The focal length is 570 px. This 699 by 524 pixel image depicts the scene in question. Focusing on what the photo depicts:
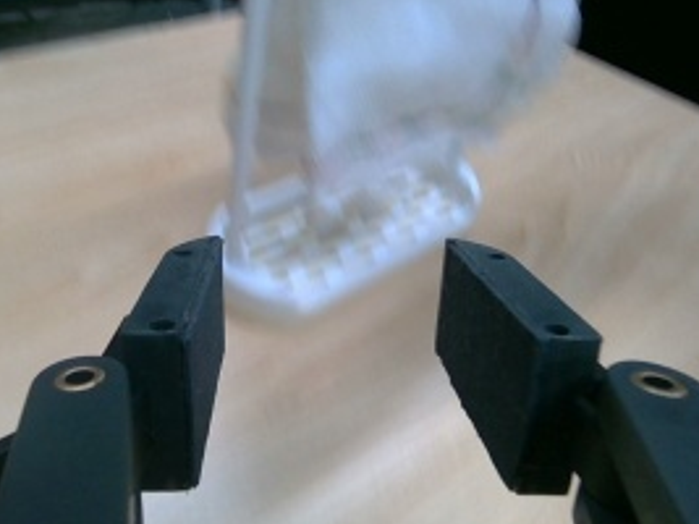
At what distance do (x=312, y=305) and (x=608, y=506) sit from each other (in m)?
0.198

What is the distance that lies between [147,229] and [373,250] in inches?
4.71

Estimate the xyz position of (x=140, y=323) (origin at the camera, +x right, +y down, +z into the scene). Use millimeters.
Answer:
(-28, 8, 73)

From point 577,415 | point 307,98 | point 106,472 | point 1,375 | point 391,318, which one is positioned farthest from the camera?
point 391,318

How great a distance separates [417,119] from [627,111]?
1.110ft

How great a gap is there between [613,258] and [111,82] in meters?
0.351

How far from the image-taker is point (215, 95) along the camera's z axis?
40.2 centimetres

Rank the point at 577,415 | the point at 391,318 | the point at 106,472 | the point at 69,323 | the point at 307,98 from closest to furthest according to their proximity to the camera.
the point at 106,472 → the point at 577,415 → the point at 307,98 → the point at 69,323 → the point at 391,318

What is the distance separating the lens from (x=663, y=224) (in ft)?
1.254

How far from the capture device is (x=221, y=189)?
1.078 feet

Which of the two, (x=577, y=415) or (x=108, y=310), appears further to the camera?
(x=108, y=310)

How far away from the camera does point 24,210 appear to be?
0.286 metres

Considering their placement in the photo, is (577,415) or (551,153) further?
(551,153)

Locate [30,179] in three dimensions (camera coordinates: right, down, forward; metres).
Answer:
(-0.183, -0.047, 0.304)

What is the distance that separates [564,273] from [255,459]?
0.203 metres

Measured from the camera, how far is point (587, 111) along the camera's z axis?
1.582 ft

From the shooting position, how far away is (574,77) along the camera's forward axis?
0.527 m

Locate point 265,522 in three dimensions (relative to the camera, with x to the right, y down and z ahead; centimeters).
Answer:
(-3.0, 9.3, 20.2)

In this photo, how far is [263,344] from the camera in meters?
0.255

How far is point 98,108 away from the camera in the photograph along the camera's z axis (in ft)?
1.201

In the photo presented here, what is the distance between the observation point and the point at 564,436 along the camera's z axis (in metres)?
0.078

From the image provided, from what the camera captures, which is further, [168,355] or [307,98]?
[307,98]

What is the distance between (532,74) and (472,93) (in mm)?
33
